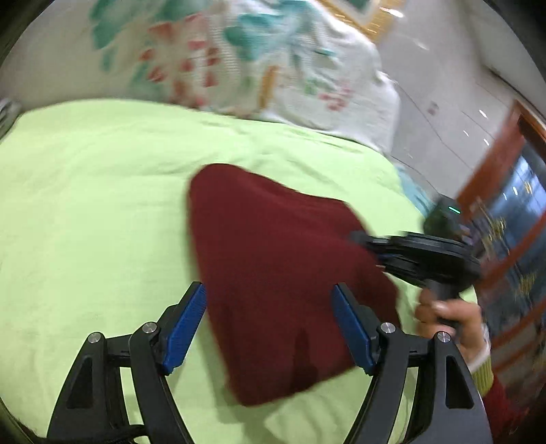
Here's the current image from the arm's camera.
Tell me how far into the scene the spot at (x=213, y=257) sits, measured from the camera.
200 mm
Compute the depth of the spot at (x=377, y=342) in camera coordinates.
68 mm
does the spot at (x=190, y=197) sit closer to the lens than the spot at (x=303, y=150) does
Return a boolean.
True
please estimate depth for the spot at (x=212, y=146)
345 mm
